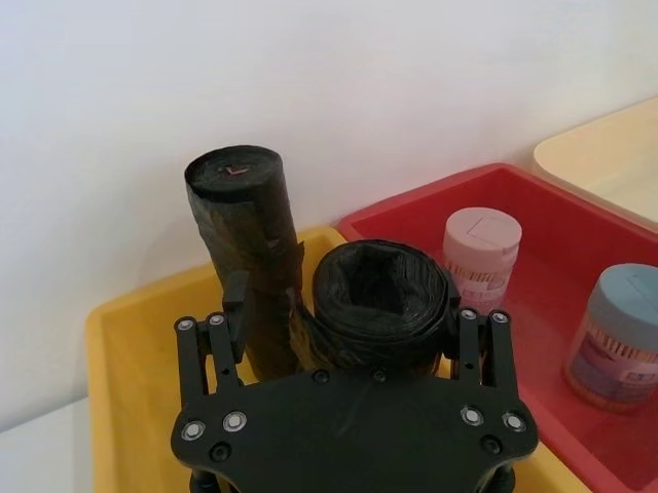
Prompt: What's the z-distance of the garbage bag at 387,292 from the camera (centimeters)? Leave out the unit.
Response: 14.6

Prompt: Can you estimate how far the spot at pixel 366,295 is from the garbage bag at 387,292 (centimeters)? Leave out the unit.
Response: 0.8

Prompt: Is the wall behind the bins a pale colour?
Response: Yes, it is

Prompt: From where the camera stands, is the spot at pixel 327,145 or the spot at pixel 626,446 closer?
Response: spot at pixel 626,446

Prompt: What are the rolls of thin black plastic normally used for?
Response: Holding rubbish

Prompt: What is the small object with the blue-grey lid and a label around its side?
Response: A lidded plastic jar

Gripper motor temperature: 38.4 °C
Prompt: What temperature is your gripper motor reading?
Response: My gripper motor is reading 38.4 °C.

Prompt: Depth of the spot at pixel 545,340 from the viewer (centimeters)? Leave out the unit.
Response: 28.6

